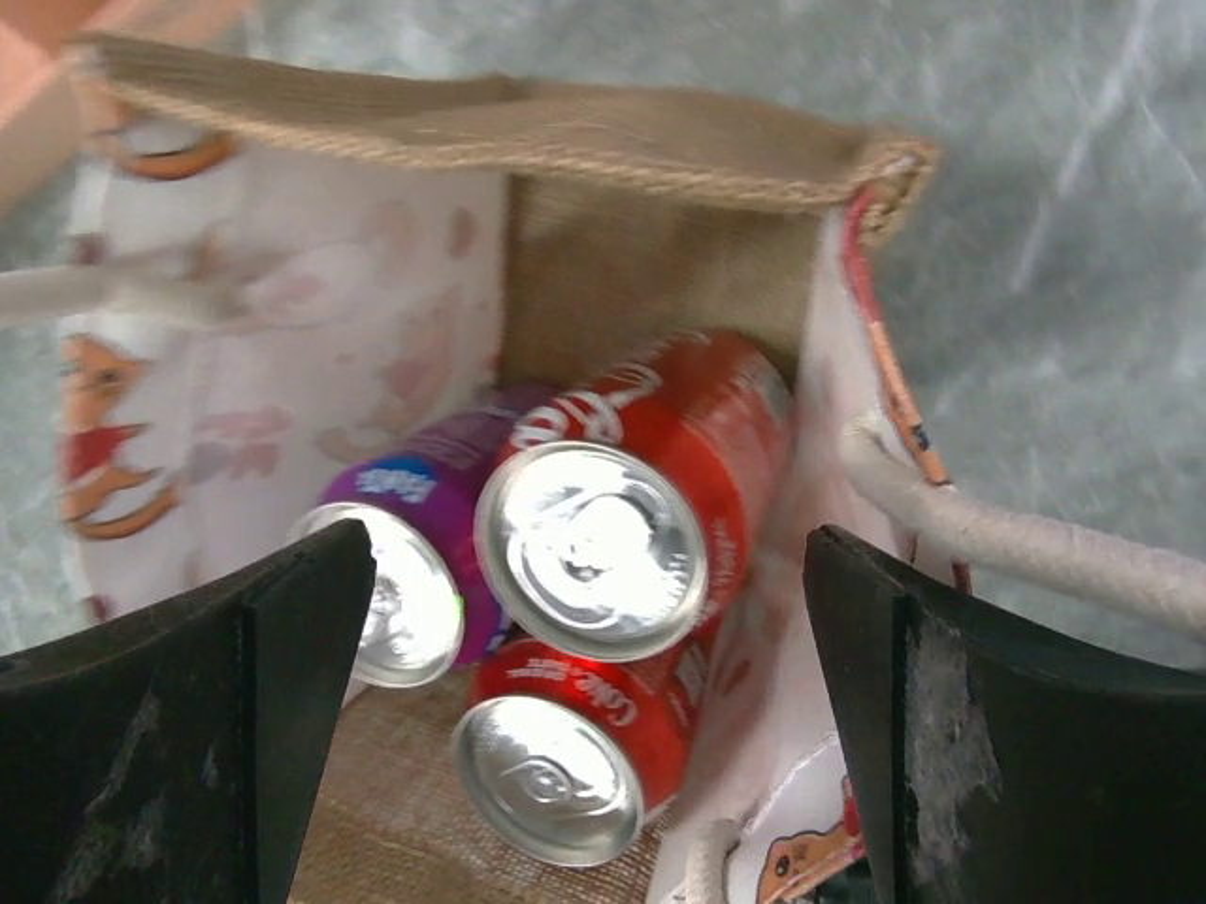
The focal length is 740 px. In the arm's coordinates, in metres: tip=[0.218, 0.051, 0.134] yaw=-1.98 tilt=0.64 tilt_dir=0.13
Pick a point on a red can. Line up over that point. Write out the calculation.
Red can: pixel (622, 509)
Spot straight below the gripper: (621, 509)
Offset right in the image ~ 0.000 m
Offset up in the image ~ 0.000 m
Image right, in the arm's axes = (cos(yaw), sin(yaw)) = (cos(-1.98), sin(-1.98)) = (-0.398, -0.917)
Image up, in the arm's axes = (-sin(yaw), cos(yaw)) = (0.917, -0.398)
Move = offset right * image right + offset up * image up = 0.000 * (-0.398, -0.917) + 0.000 * (0.917, -0.398) = (0.000, 0.000) m
Goal = tip + move = (0.218, 0.051) + (0.000, 0.000) = (0.218, 0.051) m
Length of the move = sqrt(0.000**2 + 0.000**2) = 0.000 m
Lined up before moving (within 0.02 m)? 0.000 < 0.02, so yes
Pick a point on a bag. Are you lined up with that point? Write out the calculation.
Bag: pixel (681, 236)
Spot straight below the gripper: (621, 509)
Offset right in the image ~ -0.021 m (as if seen from straight overhead; perspective puts the point's pixel right of the landing spot)
Offset up in the image ~ 0.050 m
Image right, in the arm's axes = (cos(yaw), sin(yaw)) = (cos(-1.98), sin(-1.98)) = (-0.398, -0.917)
Image up, in the arm's axes = (-sin(yaw), cos(yaw)) = (0.917, -0.398)
Move = offset right * image right + offset up * image up = -0.021 * (-0.398, -0.917) + 0.050 * (0.917, -0.398) = (0.054, -0.001) m
Goal = tip + move = (0.218, 0.051) + (0.054, -0.001) = (0.272, 0.050) m
Length of the move = sqrt(0.054**2 + (-0.001)**2) = 0.054 m
Lined up (within 0.02 m)? 0.054 >= 0.02, so no
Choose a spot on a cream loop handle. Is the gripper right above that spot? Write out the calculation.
Cream loop handle: pixel (1065, 556)
Spot straight below the gripper: (621, 509)
Offset right in the image ~ 0.074 m
Offset up in the image ~ 0.023 m (as if seen from straight overhead; perspective puts the point's pixel below the landing spot)
Image right, in the arm's axes = (cos(yaw), sin(yaw)) = (cos(-1.98), sin(-1.98)) = (-0.398, -0.917)
Image up, in the arm's axes = (-sin(yaw), cos(yaw)) = (0.917, -0.398)
Move = offset right * image right + offset up * image up = 0.074 * (-0.398, -0.917) + 0.023 * (0.917, -0.398) = (-0.008, -0.077) m
Goal = tip + move = (0.218, 0.051) + (-0.008, -0.077) = (0.210, -0.026) m
Length of the move = sqrt((-0.008)**2 + (-0.077)**2) = 0.077 m
Lined up (within 0.02 m)? 0.077 >= 0.02, so no
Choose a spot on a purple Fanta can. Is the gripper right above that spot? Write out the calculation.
Purple Fanta can: pixel (438, 620)
Spot straight below the gripper: (621, 509)
Offset right in the image ~ -0.050 m
Offset up in the image ~ -0.038 m
Image right, in the arm's axes = (cos(yaw), sin(yaw)) = (cos(-1.98), sin(-1.98)) = (-0.398, -0.917)
Image up, in the arm's axes = (-sin(yaw), cos(yaw)) = (0.917, -0.398)
Move = offset right * image right + offset up * image up = -0.050 * (-0.398, -0.917) + (-0.038) * (0.917, -0.398) = (-0.015, 0.061) m
Goal = tip + move = (0.218, 0.051) + (-0.015, 0.061) = (0.203, 0.112) m
Length of the move = sqrt((-0.015)**2 + 0.061**2) = 0.063 m
Lined up (within 0.02 m)? 0.063 >= 0.02, so no
